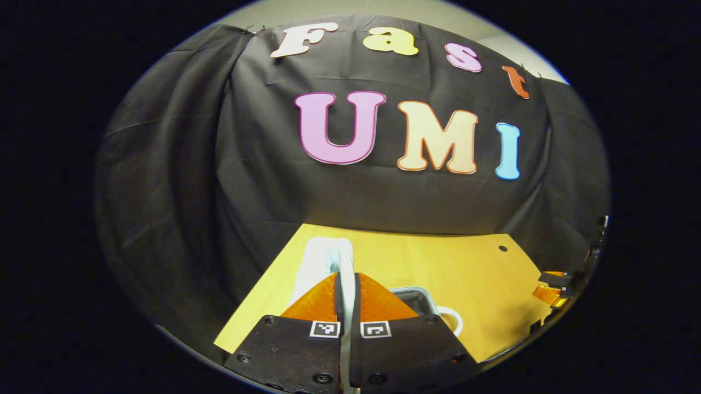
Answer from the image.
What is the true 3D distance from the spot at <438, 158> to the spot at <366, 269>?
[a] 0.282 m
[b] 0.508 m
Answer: [b] 0.508 m
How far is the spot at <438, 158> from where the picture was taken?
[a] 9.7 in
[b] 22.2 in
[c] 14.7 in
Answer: [b] 22.2 in
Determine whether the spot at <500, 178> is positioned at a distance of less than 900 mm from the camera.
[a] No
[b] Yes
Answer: [b] Yes
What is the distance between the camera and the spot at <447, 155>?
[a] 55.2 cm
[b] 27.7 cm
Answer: [a] 55.2 cm
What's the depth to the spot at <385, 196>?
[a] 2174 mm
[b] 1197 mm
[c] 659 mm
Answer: [c] 659 mm
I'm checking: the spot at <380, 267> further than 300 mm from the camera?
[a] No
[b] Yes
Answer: [b] Yes
